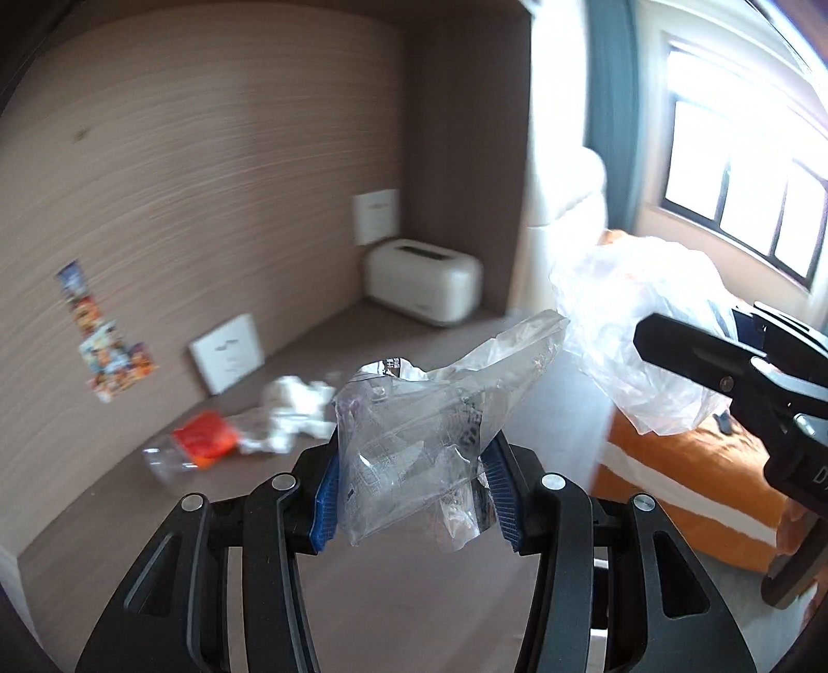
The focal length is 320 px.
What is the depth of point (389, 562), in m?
0.221
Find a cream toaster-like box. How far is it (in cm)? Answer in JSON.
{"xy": [422, 282], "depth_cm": 46.1}
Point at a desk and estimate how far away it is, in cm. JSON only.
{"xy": [361, 596], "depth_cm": 19.5}
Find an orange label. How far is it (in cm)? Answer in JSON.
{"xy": [198, 445], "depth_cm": 25.6}
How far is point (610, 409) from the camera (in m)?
0.353
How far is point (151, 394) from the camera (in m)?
0.288
